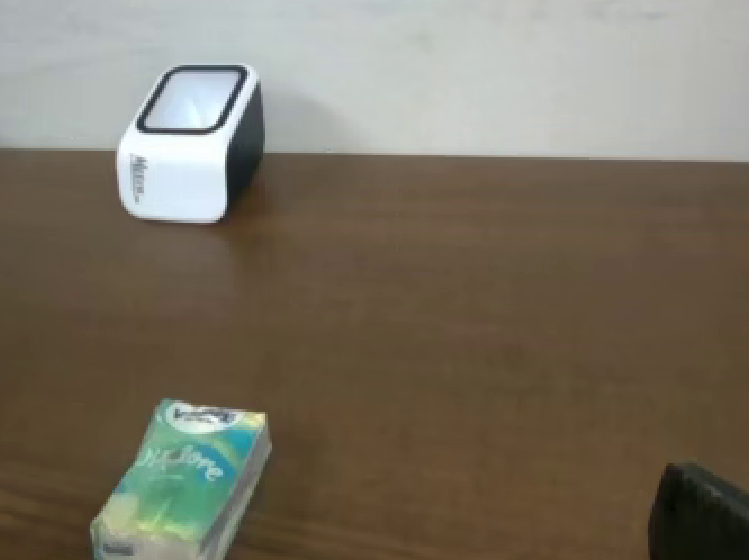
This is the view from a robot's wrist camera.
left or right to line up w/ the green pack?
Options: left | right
left
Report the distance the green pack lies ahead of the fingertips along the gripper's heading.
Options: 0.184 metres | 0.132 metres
0.132 metres
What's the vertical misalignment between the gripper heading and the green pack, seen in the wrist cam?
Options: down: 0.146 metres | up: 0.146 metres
down: 0.146 metres
